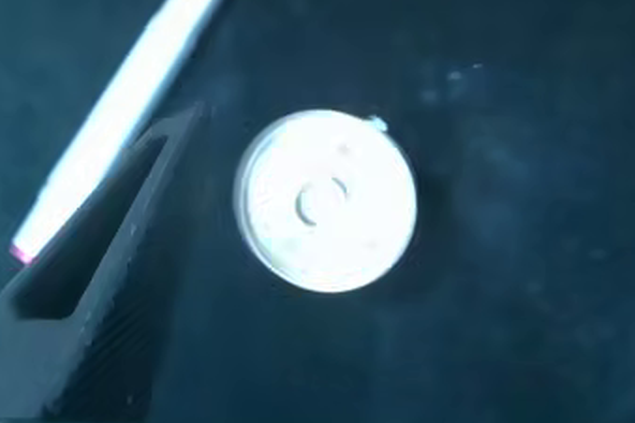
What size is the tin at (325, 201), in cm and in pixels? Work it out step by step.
Physical size ≈ 6.8 cm
Edge pixels: (235, 201), (416, 201)
Size in the image = 416 - 235 = 181 px
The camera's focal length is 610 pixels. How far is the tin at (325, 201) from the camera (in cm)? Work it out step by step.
Depth = focal length · physical size / size in the image = 610 · 6.8 / 181 = 22.9 cm
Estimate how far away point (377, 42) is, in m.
0.250
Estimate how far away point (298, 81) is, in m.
0.256
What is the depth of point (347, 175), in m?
0.222
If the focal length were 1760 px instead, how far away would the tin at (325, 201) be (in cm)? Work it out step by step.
Depth = focal length · physical size / size in the image = 1760 · 6.8 / 181 = 66.1 cm
